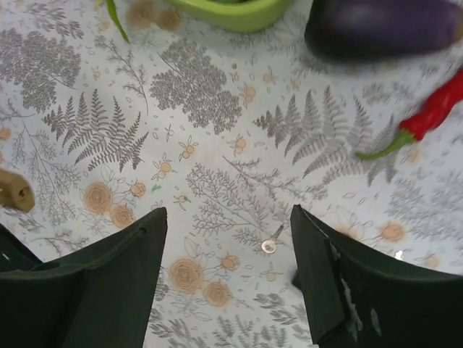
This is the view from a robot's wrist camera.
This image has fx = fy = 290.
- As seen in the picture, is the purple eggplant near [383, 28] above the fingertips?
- yes
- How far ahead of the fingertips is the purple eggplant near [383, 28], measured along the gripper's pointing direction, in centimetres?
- 17.1 centimetres
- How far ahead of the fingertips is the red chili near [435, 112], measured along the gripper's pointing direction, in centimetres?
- 13.7 centimetres
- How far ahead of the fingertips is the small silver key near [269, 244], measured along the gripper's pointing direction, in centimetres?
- 6.2 centimetres
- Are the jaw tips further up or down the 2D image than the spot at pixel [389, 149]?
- down
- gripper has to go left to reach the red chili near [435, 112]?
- no
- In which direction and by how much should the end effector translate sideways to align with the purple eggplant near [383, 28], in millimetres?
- right 130 millimetres
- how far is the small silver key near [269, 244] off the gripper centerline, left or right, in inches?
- right 1.7 inches
